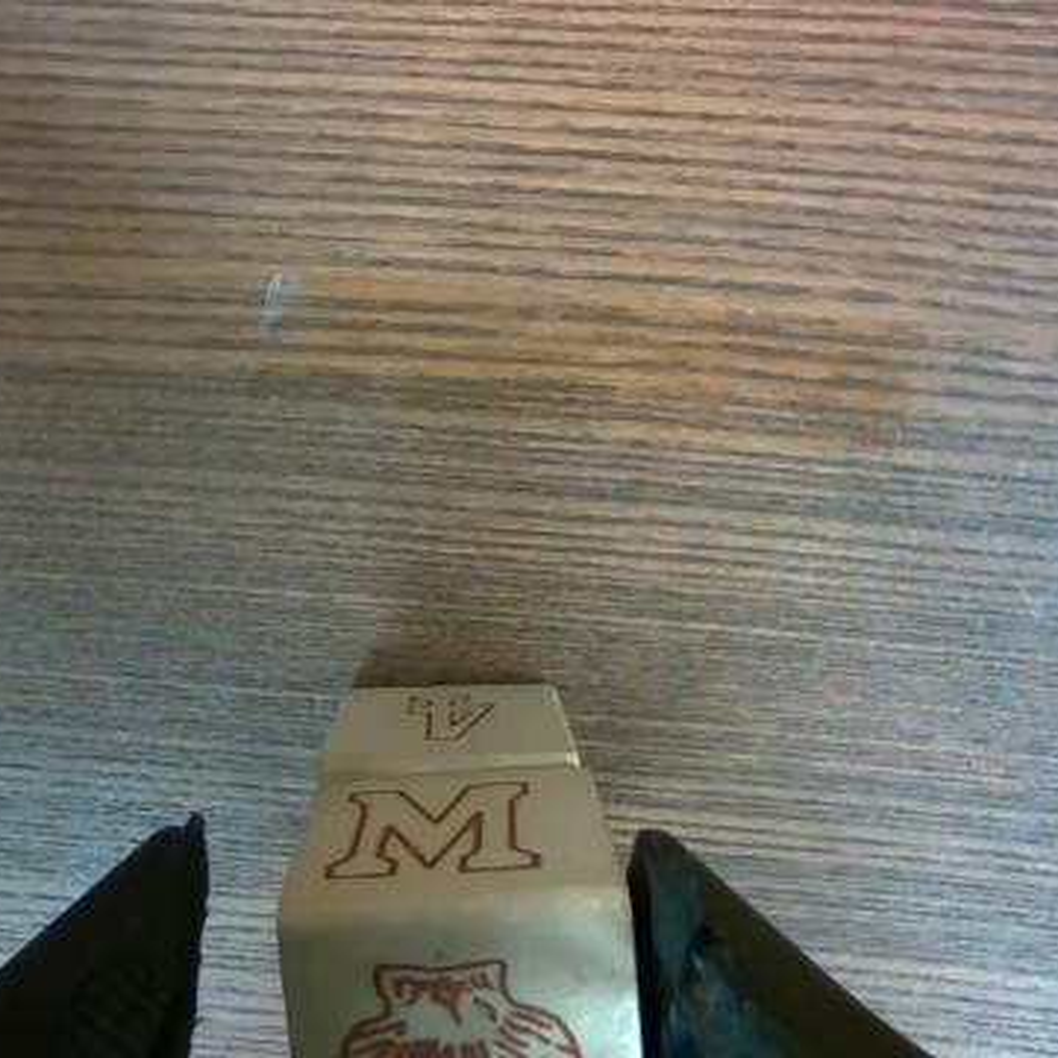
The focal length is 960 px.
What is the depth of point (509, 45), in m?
0.127
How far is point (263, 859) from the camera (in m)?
0.144
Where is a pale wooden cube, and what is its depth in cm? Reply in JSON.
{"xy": [454, 906], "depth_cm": 7.5}
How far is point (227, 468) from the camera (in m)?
0.137
